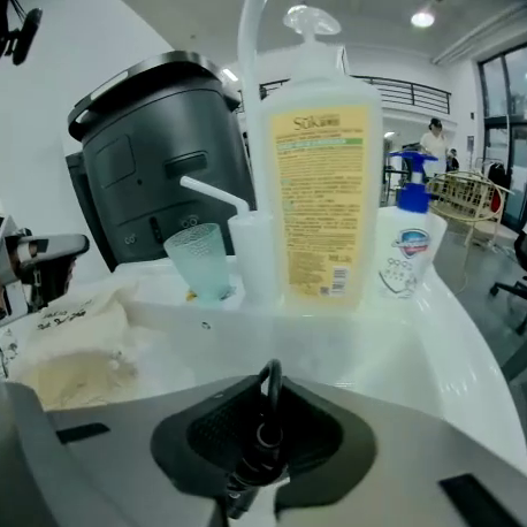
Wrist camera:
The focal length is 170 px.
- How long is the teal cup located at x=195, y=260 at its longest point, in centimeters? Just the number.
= 12.2
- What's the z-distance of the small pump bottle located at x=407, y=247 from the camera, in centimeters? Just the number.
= 14.2
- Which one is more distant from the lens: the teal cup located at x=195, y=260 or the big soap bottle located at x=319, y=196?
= teal cup
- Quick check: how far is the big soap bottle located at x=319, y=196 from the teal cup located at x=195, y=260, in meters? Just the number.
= 0.166
